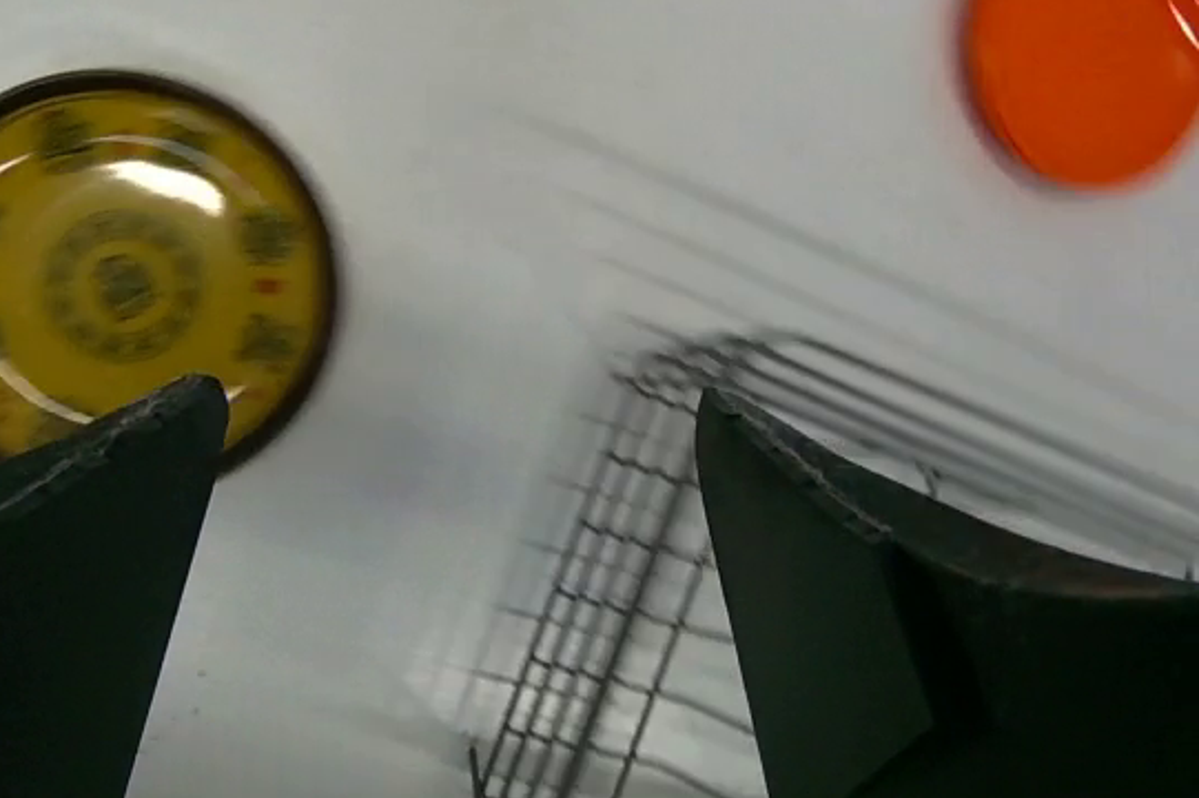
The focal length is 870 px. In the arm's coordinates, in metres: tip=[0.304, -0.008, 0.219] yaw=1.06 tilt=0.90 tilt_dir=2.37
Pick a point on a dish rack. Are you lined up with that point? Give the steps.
Dish rack: pixel (619, 697)
Going straight down, the gripper lands at: (319, 336)
Gap right in the image ~ 0.138 m
Gap up in the image ~ -0.168 m
Image right, in the arm's axes = (cos(yaw), sin(yaw)) = (cos(1.06), sin(1.06)) = (0.489, 0.872)
Image up, in the arm's axes = (-sin(yaw), cos(yaw)) = (-0.872, 0.489)
Move = gap right * image right + gap up * image up = 0.138 * (0.489, 0.872) + (-0.168) * (-0.872, 0.489) = (0.214, 0.038) m
New position = tip + move = (0.304, -0.008) + (0.214, 0.038) = (0.518, 0.030) m
Distance to move = sqrt(0.214**2 + 0.038**2) = 0.217 m
Lined up (within 0.02 m)? 0.217 >= 0.02, so no
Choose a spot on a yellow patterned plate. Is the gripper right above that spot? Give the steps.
Yellow patterned plate: pixel (103, 240)
Going straight down, the gripper lands at: (319, 336)
Gap right in the image ~ -0.077 m
Gap up in the image ~ 0.035 m
Image right, in the arm's axes = (cos(yaw), sin(yaw)) = (cos(1.06), sin(1.06)) = (0.489, 0.872)
Image up, in the arm's axes = (-sin(yaw), cos(yaw)) = (-0.872, 0.489)
Move = gap right * image right + gap up * image up = -0.077 * (0.489, 0.872) + 0.035 * (-0.872, 0.489) = (-0.068, -0.050) m
New position = tip + move = (0.304, -0.008) + (-0.068, -0.050) = (0.236, -0.058) m
Distance to move = sqrt((-0.068)**2 + (-0.050)**2) = 0.084 m
Lined up (within 0.02 m)? 0.084 >= 0.02, so no
